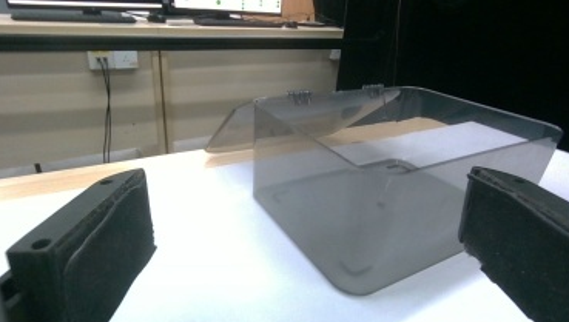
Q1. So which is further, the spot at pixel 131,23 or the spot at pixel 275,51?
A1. The spot at pixel 275,51, by depth.

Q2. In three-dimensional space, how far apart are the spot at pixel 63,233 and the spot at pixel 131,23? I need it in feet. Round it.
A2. It comes to 5 feet.

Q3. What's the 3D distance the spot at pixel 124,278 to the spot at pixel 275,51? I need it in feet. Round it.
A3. 5 feet or so.

